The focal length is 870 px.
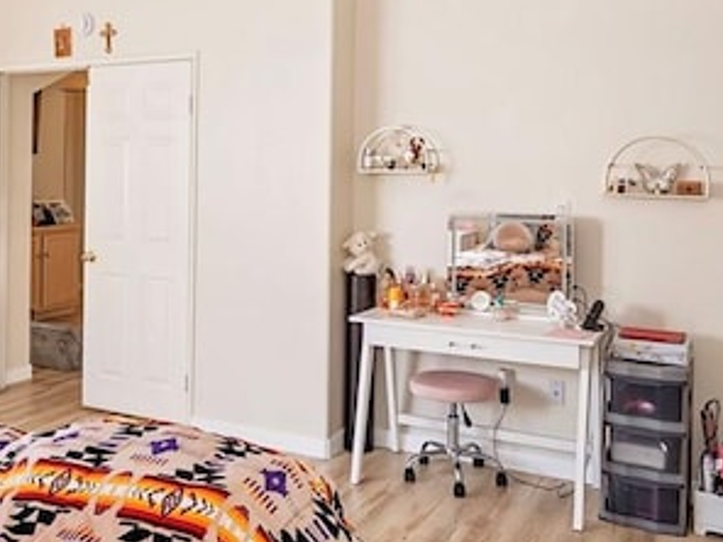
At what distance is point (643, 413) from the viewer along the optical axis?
364 cm

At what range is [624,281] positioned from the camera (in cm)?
410

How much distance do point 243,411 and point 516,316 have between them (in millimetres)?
1453

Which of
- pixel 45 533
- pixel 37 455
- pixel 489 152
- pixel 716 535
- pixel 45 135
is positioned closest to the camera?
pixel 45 533

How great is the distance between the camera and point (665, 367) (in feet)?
11.8

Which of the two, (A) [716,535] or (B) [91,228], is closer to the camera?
(A) [716,535]

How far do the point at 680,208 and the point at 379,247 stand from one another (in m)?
1.37

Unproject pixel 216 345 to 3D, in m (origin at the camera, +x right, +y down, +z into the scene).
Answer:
(-0.77, 0.39, 4.53)

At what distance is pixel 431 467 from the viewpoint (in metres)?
4.28

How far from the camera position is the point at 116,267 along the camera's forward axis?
4.77m

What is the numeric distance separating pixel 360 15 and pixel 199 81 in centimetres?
89

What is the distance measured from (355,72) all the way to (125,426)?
8.77ft

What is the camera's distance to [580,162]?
4120 millimetres

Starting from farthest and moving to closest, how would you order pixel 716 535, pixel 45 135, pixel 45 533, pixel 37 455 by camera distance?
pixel 45 135, pixel 716 535, pixel 37 455, pixel 45 533

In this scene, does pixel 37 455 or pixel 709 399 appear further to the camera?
pixel 709 399

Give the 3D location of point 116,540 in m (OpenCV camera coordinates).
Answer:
(-0.48, 0.52, 1.67)

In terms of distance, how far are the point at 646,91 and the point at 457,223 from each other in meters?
0.99

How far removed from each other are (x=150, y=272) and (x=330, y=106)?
4.53 ft

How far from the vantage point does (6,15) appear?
489cm

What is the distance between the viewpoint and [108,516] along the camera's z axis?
1.76 meters

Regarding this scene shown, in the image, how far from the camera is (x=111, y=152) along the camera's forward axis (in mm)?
4704

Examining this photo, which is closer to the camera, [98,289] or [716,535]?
[716,535]

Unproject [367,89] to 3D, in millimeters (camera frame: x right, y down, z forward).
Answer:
(23, -930, 4455)
